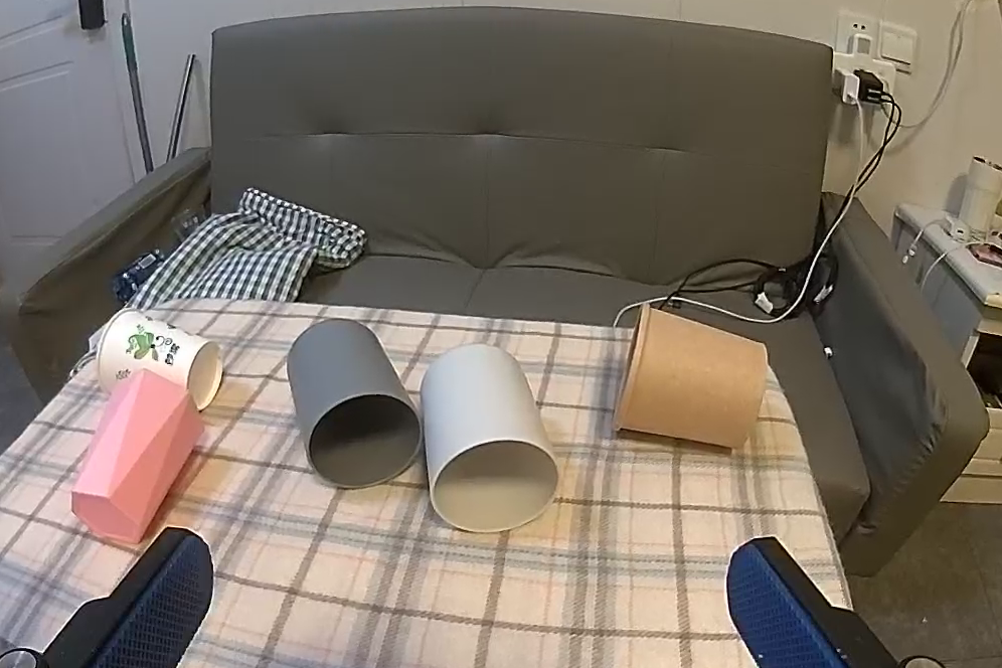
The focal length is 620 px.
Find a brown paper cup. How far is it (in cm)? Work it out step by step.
Pixel: (693, 382)
Opposite edges: (681, 438), (707, 325)
Apparent size = sqrt((707 - 681)**2 + (438 - 325)**2) = 116 px
Physical size ~ 7.2 cm
Depth = focal length * physical size / apparent size = 620 * 7.2 / 116 = 38.5 cm
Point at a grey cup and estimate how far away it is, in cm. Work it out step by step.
Pixel: (330, 364)
Opposite edges: (329, 320), (376, 483)
Apparent size = sqrt((376 - 329)**2 + (483 - 320)**2) = 170 px
Physical size ~ 10.9 cm
Depth = focal length * physical size / apparent size = 620 * 10.9 / 170 = 39.8 cm
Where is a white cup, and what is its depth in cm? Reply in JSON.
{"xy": [134, 341], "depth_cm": 39.5}
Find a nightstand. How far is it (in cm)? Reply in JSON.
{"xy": [1001, 337], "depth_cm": 75.7}
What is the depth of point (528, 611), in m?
0.292
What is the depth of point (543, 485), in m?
0.334
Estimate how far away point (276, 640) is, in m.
0.272
